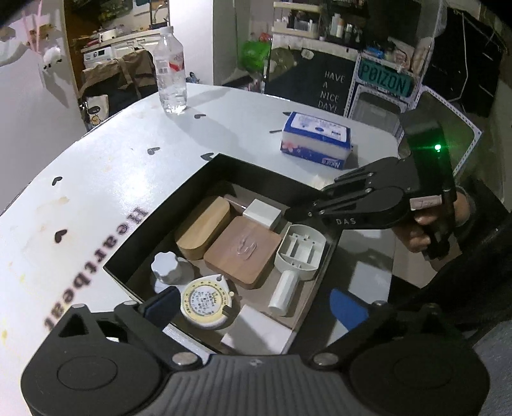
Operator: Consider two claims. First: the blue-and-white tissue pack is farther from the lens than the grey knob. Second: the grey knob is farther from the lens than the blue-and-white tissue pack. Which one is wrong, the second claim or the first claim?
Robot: the second claim
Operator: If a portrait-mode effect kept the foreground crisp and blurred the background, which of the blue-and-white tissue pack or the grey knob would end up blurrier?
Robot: the blue-and-white tissue pack
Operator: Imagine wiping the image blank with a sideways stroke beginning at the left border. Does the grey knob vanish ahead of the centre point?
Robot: yes
